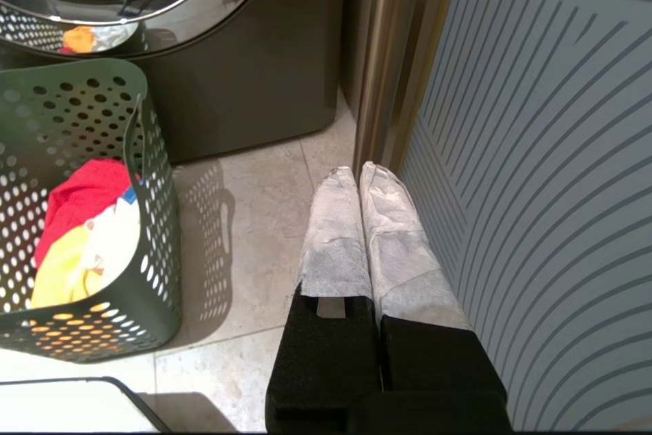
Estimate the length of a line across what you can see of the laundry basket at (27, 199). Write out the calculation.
Physical span ≈ 39.6 cm
Endpoints: (24, 69), (32, 353)
Span in the image = √((32 − 24)² + (353 − 69)²) = 284 px
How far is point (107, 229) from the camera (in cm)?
68.0
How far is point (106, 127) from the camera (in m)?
0.742
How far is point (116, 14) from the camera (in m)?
0.603
